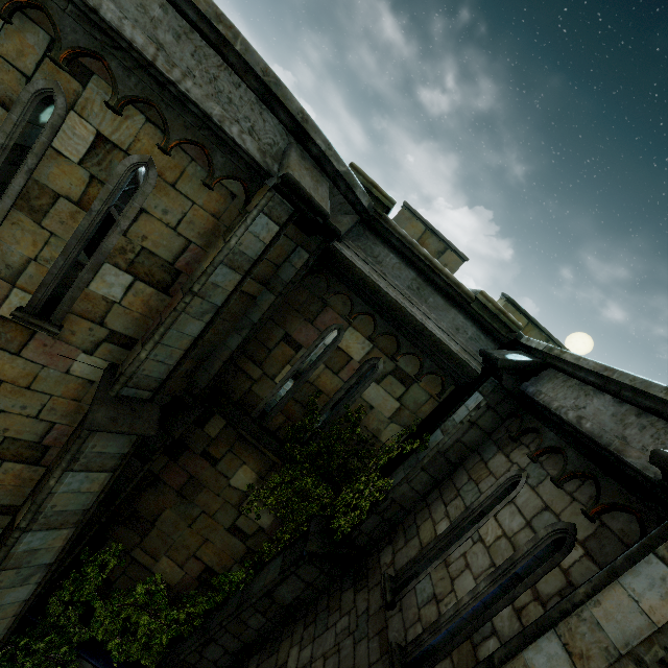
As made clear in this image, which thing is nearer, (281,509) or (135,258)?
(135,258)

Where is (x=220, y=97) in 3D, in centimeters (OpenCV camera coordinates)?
(-126, -263, 372)

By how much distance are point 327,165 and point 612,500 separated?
4.99m

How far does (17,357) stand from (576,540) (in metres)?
6.97

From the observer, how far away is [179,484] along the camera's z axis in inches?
266

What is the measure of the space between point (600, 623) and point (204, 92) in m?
5.84

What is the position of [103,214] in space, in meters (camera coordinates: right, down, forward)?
(-2.85, -1.48, 4.13)

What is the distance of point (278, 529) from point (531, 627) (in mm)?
5303

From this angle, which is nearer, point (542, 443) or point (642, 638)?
point (642, 638)

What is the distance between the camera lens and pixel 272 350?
6.39m

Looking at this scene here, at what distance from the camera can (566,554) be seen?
3.26 meters

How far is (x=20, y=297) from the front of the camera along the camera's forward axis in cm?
421

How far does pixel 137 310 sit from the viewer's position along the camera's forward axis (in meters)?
4.80

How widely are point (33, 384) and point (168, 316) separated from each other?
2123 mm

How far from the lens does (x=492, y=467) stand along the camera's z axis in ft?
16.0

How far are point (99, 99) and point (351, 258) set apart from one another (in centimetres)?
374

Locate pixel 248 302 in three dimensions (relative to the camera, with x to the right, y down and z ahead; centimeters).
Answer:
(-146, -55, 573)

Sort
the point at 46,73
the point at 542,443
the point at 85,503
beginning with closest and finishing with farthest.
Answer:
the point at 46,73 → the point at 542,443 → the point at 85,503

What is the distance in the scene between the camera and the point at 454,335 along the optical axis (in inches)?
237

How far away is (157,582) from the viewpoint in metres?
6.66

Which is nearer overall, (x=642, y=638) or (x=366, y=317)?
(x=642, y=638)

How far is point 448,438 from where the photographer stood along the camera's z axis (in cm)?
543

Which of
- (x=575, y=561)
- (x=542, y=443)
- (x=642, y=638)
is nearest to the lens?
(x=642, y=638)
